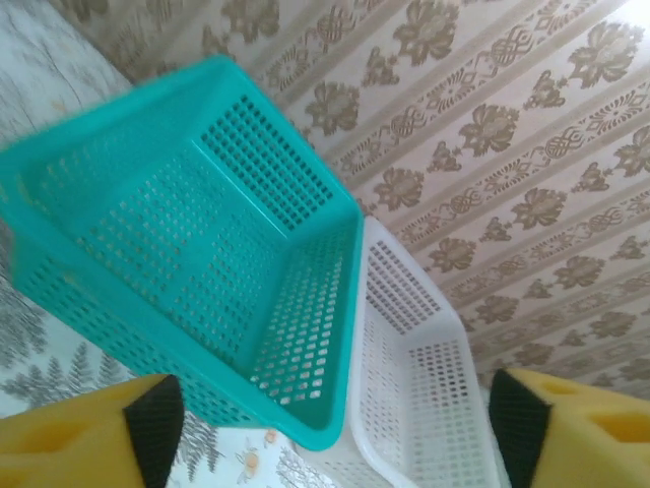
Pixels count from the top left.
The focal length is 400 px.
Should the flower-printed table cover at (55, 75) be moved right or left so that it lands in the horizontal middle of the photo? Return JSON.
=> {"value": "right"}
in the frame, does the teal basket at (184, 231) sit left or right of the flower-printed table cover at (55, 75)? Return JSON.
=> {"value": "right"}
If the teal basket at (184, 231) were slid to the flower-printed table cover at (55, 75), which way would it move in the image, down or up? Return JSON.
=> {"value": "up"}
